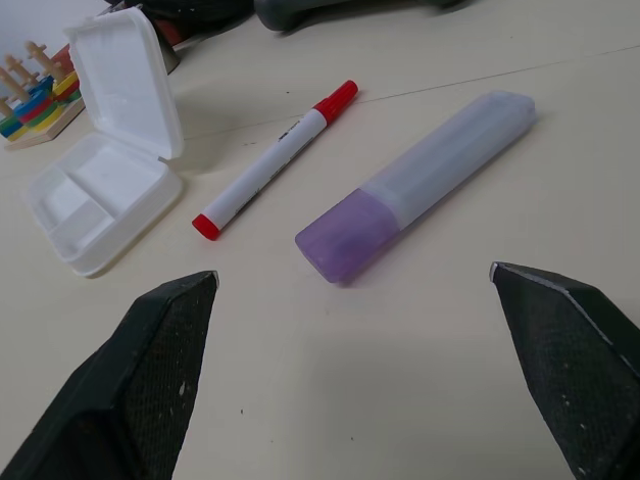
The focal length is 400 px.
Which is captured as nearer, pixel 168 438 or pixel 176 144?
pixel 168 438

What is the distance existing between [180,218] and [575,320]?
0.23m

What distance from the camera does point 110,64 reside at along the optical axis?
0.29 metres

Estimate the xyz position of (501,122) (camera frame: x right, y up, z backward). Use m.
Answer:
(0.078, 0.051, -0.172)

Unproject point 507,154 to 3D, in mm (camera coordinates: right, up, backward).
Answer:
(82, 37, -174)

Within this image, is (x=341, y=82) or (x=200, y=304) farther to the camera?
(x=341, y=82)

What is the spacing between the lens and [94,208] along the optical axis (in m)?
0.28

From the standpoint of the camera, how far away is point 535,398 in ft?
0.27

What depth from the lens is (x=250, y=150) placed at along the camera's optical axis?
275 mm

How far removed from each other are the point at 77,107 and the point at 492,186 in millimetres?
577

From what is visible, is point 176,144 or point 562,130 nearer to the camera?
point 562,130

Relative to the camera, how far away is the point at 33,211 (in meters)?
0.33

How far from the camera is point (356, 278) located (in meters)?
0.16

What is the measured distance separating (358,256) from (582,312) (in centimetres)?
9.6

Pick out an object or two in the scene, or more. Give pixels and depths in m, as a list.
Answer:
- lilac marker [417,181]: 0.164 m
- red marker [275,160]: 0.231 m

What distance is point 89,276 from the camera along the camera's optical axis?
0.827ft

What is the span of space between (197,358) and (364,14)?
0.36 meters

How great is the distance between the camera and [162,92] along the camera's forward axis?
0.24 m
